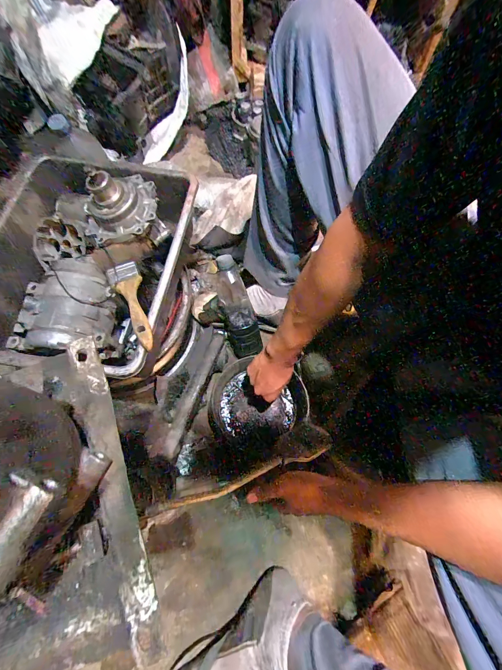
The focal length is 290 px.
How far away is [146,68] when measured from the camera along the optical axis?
787 millimetres

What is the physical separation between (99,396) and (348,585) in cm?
58.0

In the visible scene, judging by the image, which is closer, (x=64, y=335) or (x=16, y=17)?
(x=64, y=335)

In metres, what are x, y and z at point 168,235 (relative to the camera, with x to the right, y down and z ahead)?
(-0.151, -0.181, 0.528)

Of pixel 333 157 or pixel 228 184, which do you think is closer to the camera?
pixel 333 157

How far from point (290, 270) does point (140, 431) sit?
454 millimetres

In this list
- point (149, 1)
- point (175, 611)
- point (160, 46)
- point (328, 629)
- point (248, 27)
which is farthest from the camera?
point (248, 27)

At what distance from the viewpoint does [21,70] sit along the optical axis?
0.759 meters

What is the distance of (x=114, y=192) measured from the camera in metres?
0.441

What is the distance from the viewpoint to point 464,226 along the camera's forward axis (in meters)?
0.315

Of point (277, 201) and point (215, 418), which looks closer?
point (277, 201)

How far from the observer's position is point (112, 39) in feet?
2.259

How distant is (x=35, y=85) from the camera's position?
77.1 centimetres

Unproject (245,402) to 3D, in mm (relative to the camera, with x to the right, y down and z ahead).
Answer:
(-12, 149, 646)

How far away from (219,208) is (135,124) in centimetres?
37.1

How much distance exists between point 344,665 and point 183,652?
0.288 m

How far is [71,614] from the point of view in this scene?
8.01 inches

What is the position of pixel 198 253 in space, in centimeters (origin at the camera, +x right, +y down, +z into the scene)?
(-13.8, -21.6, 76.2)

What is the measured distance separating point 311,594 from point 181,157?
113.3cm

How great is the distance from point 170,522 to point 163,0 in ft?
3.800

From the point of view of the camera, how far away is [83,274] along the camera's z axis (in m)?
0.447

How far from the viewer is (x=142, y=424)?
2.031ft

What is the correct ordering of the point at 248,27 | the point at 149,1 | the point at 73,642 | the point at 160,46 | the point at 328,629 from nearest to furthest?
the point at 73,642, the point at 328,629, the point at 149,1, the point at 160,46, the point at 248,27
